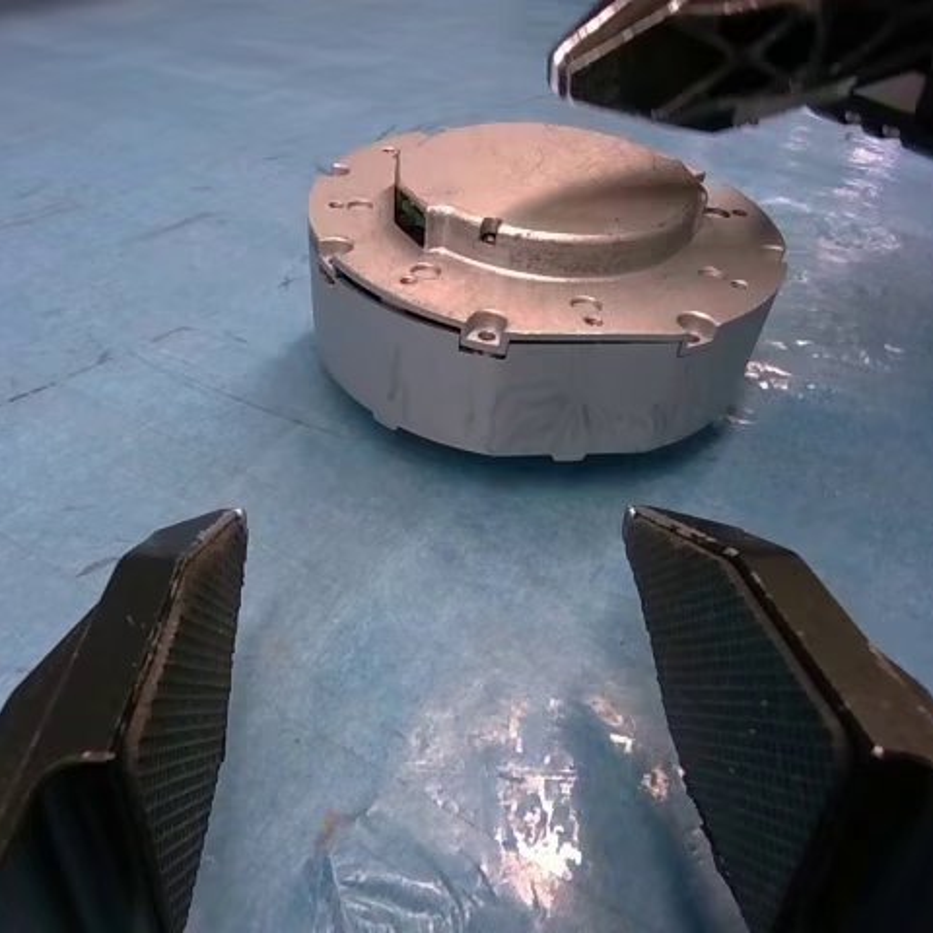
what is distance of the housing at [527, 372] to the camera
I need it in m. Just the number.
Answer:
0.13
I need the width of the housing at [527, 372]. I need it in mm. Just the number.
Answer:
86
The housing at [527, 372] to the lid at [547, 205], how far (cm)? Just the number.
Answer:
4
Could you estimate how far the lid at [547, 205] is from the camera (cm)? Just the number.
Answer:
14
